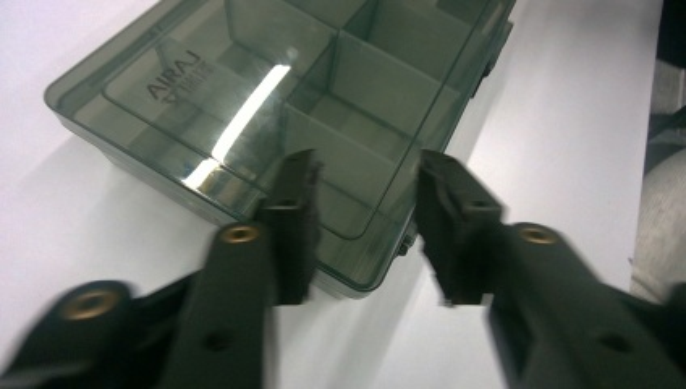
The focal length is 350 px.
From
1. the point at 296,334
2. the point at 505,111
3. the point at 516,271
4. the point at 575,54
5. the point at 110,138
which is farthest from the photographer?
the point at 575,54

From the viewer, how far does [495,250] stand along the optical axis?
76mm

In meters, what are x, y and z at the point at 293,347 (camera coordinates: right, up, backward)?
(-0.020, -0.063, -0.143)

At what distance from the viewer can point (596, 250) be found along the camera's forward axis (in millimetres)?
188

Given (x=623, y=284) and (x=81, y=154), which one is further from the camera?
(x=623, y=284)

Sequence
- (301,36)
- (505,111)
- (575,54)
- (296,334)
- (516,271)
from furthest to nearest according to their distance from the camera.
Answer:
(575,54)
(505,111)
(301,36)
(296,334)
(516,271)

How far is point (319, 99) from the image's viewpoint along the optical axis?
192mm

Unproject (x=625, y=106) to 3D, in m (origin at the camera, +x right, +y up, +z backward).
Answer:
(0.199, 0.061, -0.243)

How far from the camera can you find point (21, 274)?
0.14 m

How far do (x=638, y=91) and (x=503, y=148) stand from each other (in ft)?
0.45

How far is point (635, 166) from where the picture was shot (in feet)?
0.72

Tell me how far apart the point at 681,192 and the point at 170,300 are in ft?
1.10

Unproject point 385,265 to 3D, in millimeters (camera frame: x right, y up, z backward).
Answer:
(15, -24, -120)

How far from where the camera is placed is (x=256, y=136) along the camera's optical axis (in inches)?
5.44

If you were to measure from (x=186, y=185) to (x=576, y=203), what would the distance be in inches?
8.04

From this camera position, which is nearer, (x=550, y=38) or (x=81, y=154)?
(x=81, y=154)

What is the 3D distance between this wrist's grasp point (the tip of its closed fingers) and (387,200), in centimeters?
1.9

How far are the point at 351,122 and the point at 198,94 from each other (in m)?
0.08

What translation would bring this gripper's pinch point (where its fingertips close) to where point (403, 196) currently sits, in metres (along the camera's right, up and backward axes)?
(0.013, 0.005, -0.020)

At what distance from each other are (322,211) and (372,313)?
5.2cm

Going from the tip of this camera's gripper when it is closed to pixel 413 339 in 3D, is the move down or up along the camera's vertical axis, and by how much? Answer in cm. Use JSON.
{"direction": "down", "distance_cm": 5.7}

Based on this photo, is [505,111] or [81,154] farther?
[505,111]

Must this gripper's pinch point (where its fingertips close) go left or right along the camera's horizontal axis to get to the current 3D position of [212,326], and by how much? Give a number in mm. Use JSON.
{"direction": "left", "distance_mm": 31}

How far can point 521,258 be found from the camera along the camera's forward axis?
0.223ft

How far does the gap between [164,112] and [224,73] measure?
0.03m

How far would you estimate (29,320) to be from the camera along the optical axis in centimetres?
13.1

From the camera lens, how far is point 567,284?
61mm
